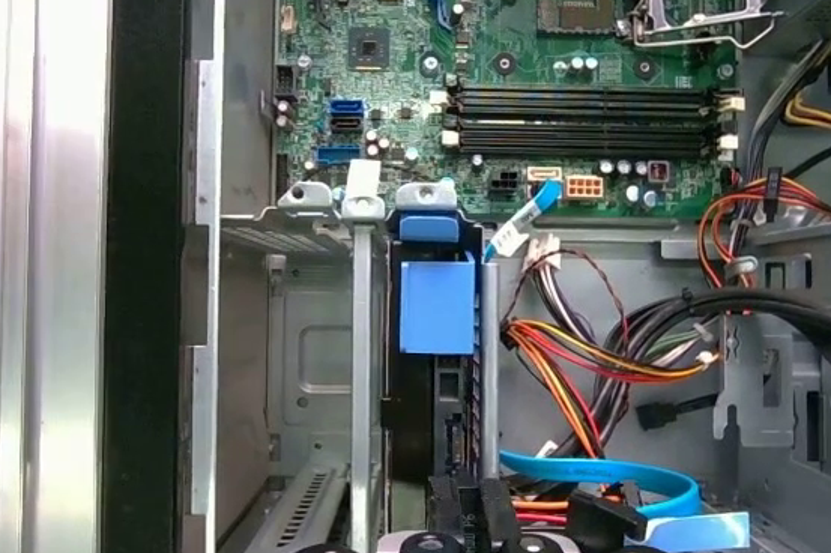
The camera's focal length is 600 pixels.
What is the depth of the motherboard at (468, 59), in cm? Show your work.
Real size ≈ 24.5 cm
Endpoints: (275, 57), (735, 64)
Size in pixels = √((735 - 275)² + (64 - 57)²) = 460 px
Depth = focal length · real size / size in pixels = 600 · 24.5 / 460 = 32.0 cm
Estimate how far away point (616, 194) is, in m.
0.312
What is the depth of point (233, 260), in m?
0.249
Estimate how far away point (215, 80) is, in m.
0.159
